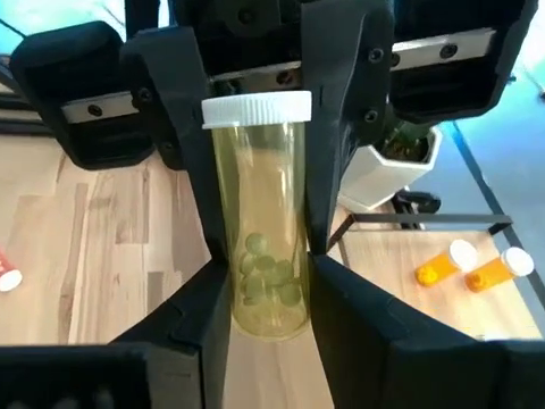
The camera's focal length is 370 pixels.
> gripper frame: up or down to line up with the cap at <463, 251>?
For pointing at the cap at <463, 251>, the required vertical shift in the gripper frame is down.
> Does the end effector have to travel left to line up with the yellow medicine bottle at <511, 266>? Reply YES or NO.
NO.
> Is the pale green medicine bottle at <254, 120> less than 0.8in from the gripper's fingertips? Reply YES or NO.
NO.
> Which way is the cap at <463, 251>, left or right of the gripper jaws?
The cap at <463, 251>? right.
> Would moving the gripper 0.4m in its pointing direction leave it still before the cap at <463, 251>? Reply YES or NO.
NO.
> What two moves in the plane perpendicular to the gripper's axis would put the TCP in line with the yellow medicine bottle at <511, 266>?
It's 9.8in right and 4.7in down in the gripper's frame.
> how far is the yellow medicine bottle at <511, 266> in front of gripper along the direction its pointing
8.2in ahead.
